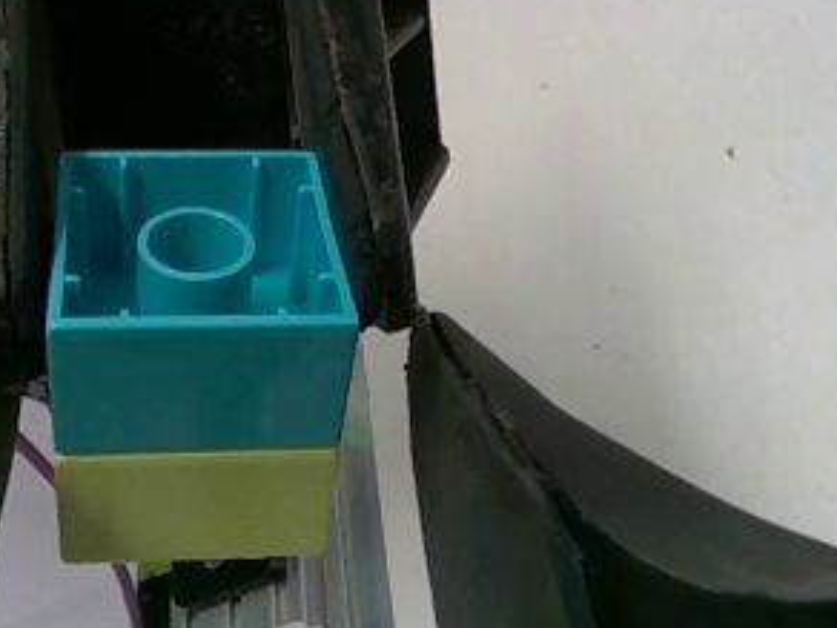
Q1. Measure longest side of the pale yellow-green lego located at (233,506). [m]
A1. 0.030 metres, roughly.

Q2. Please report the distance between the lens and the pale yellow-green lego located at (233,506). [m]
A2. I'd estimate 0.126 metres.

